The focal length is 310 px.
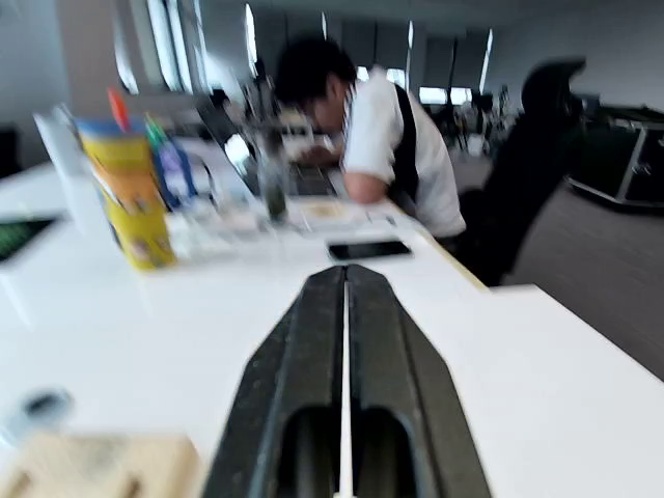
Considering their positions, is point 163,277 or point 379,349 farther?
point 163,277

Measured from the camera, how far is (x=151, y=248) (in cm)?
48.0

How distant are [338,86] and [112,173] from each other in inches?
27.11

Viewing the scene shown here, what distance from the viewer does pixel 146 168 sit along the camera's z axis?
45.1 centimetres

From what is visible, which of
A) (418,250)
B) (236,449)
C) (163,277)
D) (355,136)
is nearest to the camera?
(236,449)

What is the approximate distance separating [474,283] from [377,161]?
0.451m

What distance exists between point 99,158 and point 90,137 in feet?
0.085

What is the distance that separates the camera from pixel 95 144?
1.344 feet

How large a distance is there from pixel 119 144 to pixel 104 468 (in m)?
0.386

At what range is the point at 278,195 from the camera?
671mm

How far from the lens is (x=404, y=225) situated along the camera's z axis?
0.722 meters

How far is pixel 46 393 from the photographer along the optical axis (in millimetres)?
295

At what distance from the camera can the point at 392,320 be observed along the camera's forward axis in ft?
0.223

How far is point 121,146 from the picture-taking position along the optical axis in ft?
1.373

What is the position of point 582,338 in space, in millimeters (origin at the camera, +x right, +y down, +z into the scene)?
(301, 92, 388)

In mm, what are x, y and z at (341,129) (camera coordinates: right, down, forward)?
(12, -414, 968)

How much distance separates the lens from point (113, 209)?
0.447 meters

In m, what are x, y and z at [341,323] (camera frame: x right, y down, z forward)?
(0.001, 0.013, 0.069)

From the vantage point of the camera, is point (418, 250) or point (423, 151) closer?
point (418, 250)

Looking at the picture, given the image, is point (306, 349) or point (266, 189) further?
point (266, 189)

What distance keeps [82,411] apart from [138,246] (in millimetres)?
257

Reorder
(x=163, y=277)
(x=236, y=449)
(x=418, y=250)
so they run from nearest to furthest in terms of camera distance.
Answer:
(x=236, y=449) → (x=163, y=277) → (x=418, y=250)

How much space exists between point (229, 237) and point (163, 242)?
162 millimetres
